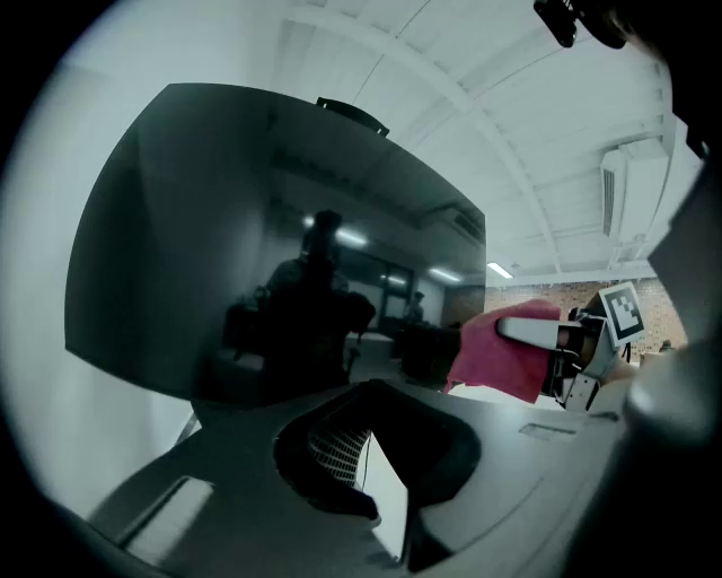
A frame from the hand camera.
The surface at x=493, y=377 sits 0.5 ft from the camera.
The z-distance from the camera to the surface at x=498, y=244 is 8.9 ft.
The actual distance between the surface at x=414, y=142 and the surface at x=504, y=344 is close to 6.5 ft.
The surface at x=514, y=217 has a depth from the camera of 6.3 ft.
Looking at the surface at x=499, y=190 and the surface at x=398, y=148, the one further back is the surface at x=499, y=190.
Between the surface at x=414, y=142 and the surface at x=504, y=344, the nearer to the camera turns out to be the surface at x=504, y=344.
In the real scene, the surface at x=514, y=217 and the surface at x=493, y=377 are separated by 9.8 ft, point to point.
